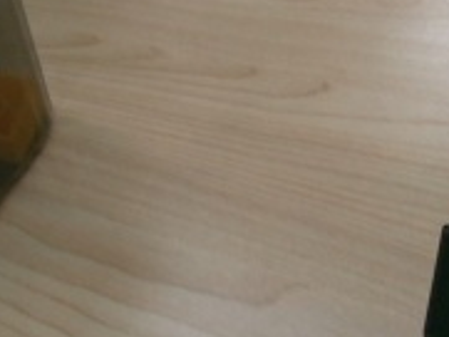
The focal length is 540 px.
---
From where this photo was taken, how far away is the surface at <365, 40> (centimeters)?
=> about 26.4cm
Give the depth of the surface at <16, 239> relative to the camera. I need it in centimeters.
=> about 20.8cm
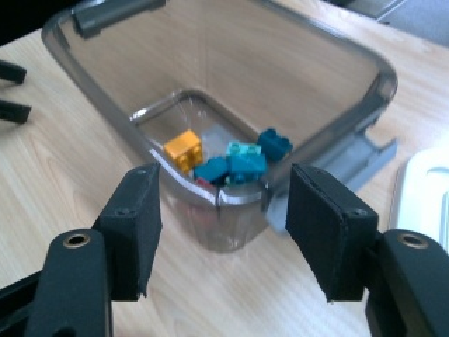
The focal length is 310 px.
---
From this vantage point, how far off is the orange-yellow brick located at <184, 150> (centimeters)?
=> about 28.0cm
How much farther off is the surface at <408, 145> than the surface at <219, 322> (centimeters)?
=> about 9.9cm
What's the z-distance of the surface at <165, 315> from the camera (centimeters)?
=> about 23.0cm
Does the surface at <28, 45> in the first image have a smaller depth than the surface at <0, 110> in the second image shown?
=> yes
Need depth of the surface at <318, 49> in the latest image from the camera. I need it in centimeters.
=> about 23.3cm
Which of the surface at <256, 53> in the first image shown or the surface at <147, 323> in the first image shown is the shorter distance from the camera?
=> the surface at <147, 323> in the first image shown
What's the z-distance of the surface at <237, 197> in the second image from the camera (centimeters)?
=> about 14.2cm
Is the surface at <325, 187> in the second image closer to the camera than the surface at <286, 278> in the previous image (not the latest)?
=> yes
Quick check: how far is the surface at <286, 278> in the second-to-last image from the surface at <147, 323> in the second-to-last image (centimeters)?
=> about 5.2cm
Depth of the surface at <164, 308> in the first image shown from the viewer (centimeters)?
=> about 18.9cm
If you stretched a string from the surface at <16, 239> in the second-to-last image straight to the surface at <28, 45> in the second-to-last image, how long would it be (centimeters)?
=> about 7.6cm
